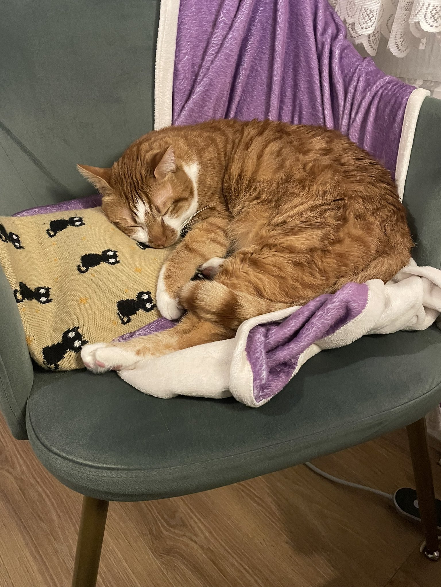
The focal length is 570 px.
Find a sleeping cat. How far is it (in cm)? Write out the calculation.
Pixel: (247, 223)
Endpoints: (132, 238), (396, 193)
Apparent size = √((396 - 132)² + (238 - 193)²) = 268 px
Actual size ≈ 33.0 cm
Depth = focal length · actual size / apparent size = 570 · 33.0 / 268 = 70.2 cm
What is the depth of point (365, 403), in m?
0.545
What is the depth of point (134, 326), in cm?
65.1
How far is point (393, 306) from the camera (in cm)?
59.2
